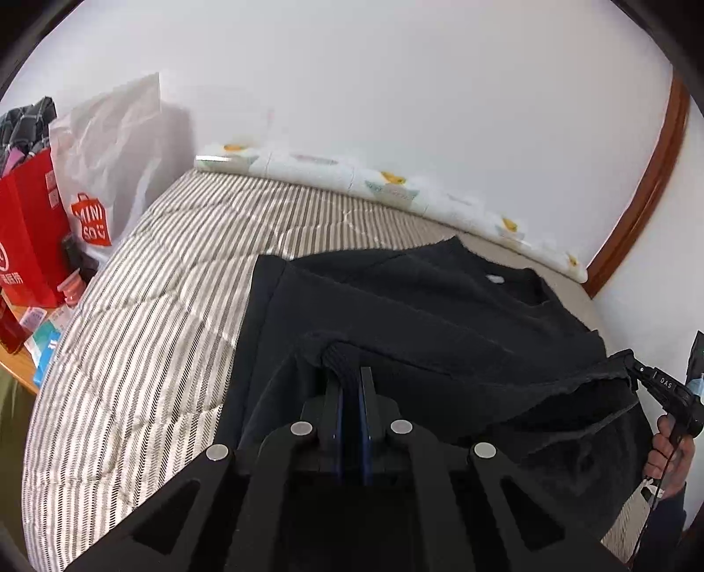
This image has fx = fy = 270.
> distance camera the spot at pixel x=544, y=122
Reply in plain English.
29.4 cm from the camera.
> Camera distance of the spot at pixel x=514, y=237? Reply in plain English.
42.7 cm or so.
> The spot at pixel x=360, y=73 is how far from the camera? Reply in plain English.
Somewhere near 27.4 cm.
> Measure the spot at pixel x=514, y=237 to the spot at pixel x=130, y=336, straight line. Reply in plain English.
56.5 cm or so.
